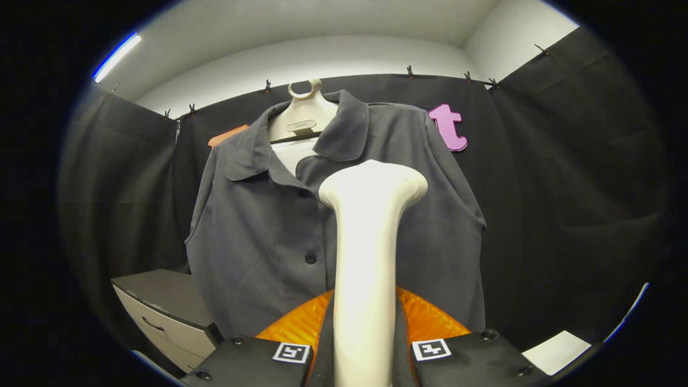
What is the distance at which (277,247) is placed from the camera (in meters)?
0.255

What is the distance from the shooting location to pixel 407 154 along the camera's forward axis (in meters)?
0.270

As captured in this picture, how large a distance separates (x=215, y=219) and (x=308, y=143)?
0.192 m

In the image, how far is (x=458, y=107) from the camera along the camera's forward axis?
3.038ft

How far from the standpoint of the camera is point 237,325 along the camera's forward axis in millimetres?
223

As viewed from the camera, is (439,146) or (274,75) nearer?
(439,146)

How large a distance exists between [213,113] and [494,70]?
2462 mm

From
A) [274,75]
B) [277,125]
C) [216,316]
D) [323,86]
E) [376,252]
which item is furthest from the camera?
[274,75]

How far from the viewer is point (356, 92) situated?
958 millimetres

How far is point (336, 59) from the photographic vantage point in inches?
59.78

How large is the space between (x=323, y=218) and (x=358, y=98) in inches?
35.55

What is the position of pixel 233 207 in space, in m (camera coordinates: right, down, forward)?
(-0.161, 0.022, 0.278)

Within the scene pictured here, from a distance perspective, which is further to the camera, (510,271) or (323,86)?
(323,86)

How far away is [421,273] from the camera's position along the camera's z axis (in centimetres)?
22.0

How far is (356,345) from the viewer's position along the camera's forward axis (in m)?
0.074

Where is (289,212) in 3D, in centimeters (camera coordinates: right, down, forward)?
(-6.9, 2.7, 26.3)

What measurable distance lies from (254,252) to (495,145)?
1153mm

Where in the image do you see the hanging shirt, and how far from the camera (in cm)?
(267, 233), 26.1 cm
